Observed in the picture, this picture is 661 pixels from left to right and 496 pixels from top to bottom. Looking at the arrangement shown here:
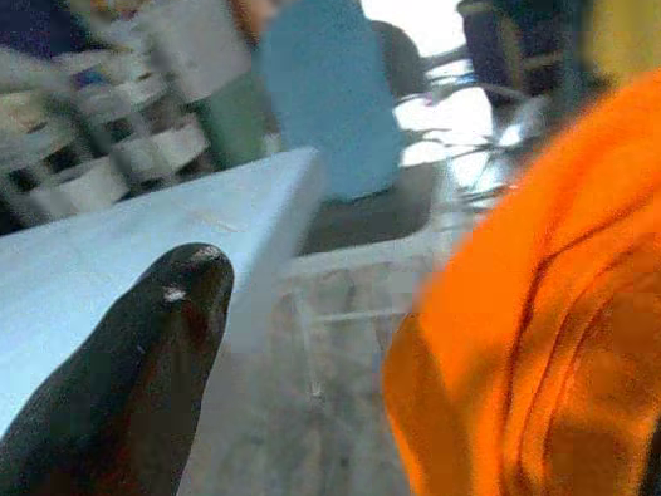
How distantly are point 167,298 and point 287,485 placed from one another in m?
1.058

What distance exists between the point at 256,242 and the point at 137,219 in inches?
9.84

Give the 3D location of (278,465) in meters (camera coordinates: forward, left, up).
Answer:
(1.067, 0.111, -0.461)

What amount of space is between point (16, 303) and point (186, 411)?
1.963 ft

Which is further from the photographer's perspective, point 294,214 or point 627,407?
point 294,214

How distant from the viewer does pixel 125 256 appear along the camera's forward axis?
55.4cm

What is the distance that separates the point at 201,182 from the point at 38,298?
0.771ft

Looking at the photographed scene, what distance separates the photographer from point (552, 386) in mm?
83

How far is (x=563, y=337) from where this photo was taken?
8.1cm

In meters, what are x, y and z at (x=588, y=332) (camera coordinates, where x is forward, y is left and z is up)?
(0.078, -0.040, -0.013)

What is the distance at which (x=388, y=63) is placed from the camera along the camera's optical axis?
1048 mm

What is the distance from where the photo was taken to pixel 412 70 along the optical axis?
3.381 ft

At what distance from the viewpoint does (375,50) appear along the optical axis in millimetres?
1018

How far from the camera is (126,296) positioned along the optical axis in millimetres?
80

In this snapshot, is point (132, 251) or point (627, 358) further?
point (132, 251)

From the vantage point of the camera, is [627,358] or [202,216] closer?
[627,358]

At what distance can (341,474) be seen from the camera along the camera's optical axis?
1.001m

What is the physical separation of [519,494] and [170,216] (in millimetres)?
569

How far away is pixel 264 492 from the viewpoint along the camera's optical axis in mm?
1028

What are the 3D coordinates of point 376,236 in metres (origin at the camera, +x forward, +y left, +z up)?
(0.946, -0.085, 0.020)

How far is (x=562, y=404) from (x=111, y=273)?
0.525 meters
